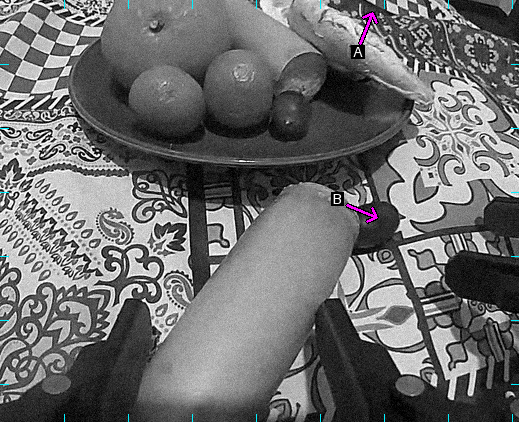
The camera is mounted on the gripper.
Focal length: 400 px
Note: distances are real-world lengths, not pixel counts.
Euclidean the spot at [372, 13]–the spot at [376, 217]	26 cm
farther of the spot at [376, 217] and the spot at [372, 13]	the spot at [372, 13]
